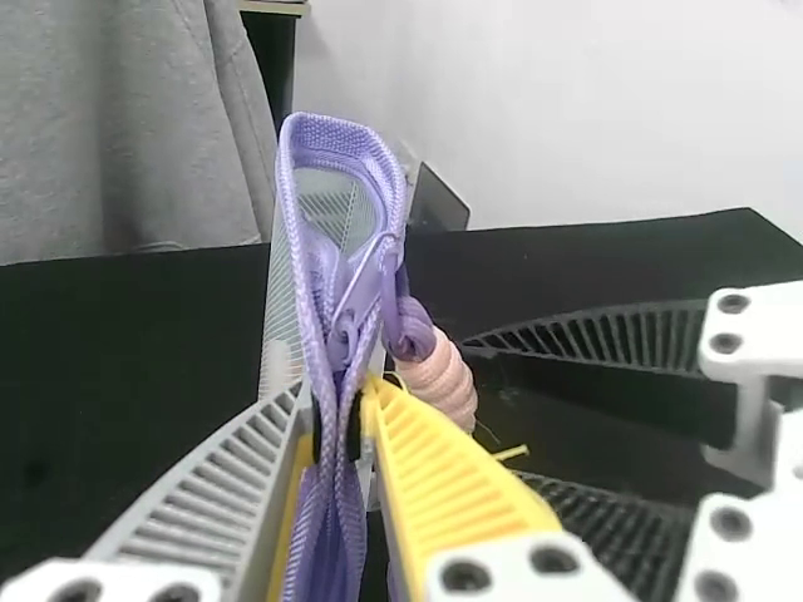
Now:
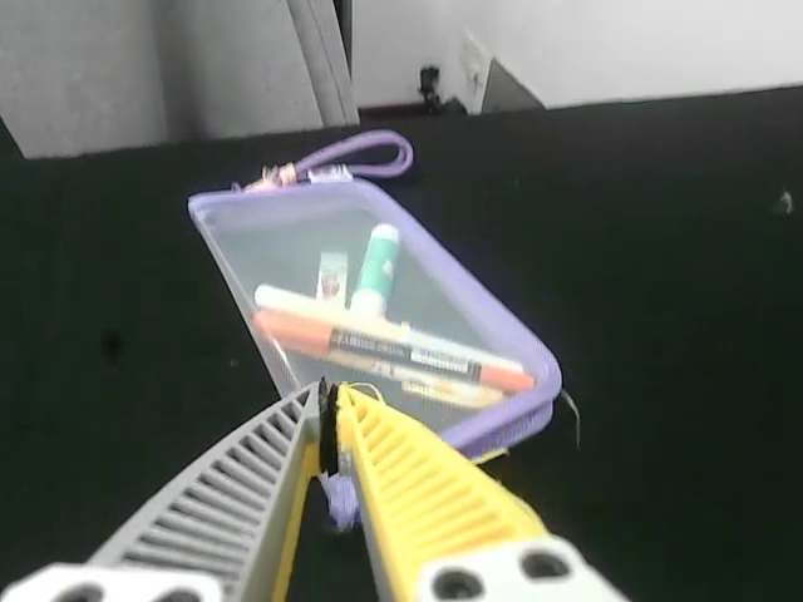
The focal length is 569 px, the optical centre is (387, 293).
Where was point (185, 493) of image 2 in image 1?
on the gripper
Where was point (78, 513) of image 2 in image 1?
out of view
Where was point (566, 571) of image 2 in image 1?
on the gripper
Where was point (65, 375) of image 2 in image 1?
out of view
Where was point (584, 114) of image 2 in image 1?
[498, 232]
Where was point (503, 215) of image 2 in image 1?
hidden
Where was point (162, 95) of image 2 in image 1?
[101, 204]
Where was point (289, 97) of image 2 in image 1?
[227, 206]
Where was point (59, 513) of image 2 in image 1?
out of view
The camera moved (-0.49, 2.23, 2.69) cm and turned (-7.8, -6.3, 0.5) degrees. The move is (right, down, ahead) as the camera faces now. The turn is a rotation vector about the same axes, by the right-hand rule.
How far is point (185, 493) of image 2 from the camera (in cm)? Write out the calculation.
Same point in image 1: it moves with the camera, so can't triangulate
Depth by eye ≈ 9.1 cm
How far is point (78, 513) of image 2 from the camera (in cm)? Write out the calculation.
Same point in image 1: out of view, so can't triangulate
Depth by eye ≈ 24.6 cm
